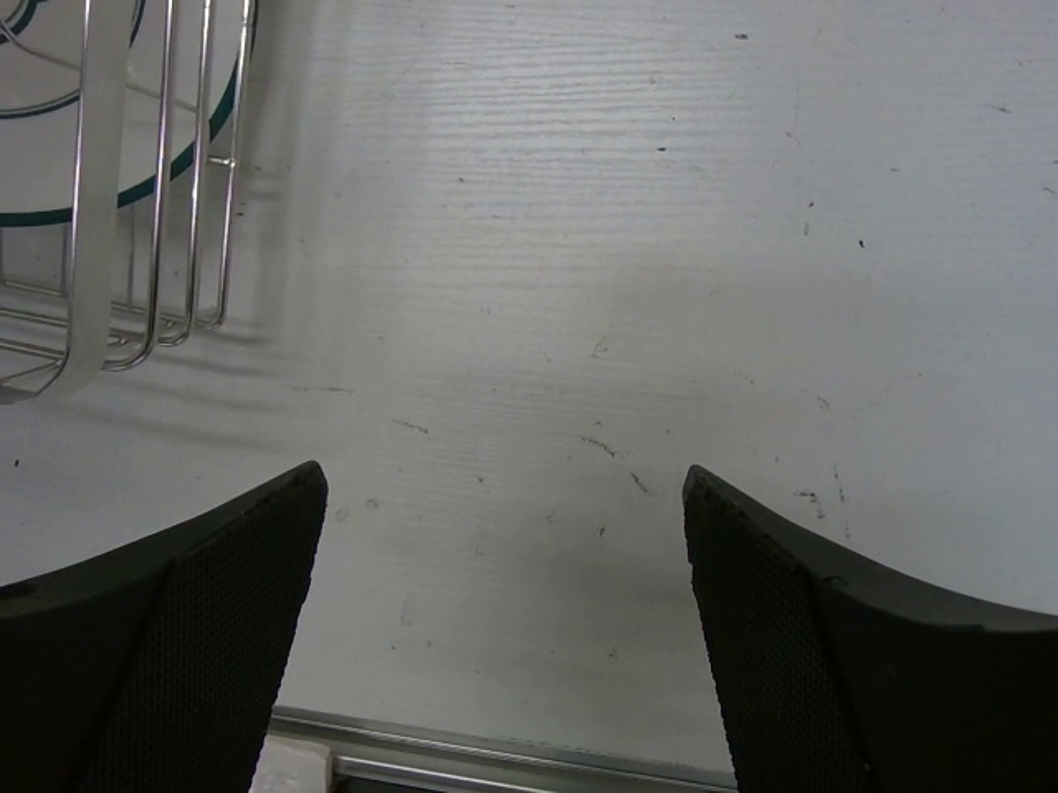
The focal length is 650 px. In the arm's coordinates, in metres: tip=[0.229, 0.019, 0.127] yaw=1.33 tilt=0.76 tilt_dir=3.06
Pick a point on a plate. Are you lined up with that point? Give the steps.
Plate: at (38, 90)
Going straight down, the gripper lands at: (559, 408)
Offset right in the image ≈ -0.225 m
Offset up in the image ≈ 0.133 m
Image right, in the arm's axes = (cos(yaw), sin(yaw)) = (cos(1.33), sin(1.33)) = (0.238, 0.971)
Image up, in the arm's axes = (-sin(yaw), cos(yaw)) = (-0.971, 0.238)
Move = offset right × image right + offset up × image up = -0.225 × (0.238, 0.971) + 0.133 × (-0.971, 0.238) = (-0.183, -0.187) m
New position = tip + move = (0.229, 0.019) + (-0.183, -0.187) = (0.046, -0.168) m
Length of the move = √((-0.183)² + (-0.187)²) = 0.262 m
Lined up (within 0.02 m)? 0.262 ≥ 0.02, so no
